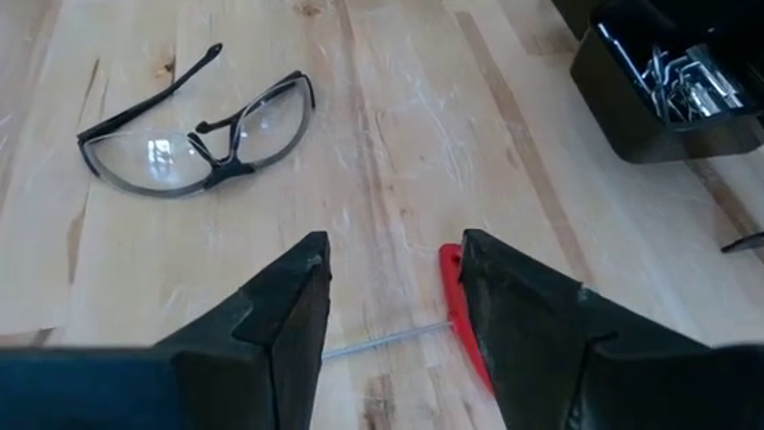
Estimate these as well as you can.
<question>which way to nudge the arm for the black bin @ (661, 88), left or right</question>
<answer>right</answer>
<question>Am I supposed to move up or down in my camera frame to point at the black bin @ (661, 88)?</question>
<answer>up</answer>
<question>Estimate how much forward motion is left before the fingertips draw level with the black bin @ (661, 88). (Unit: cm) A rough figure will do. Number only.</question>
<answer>16</answer>
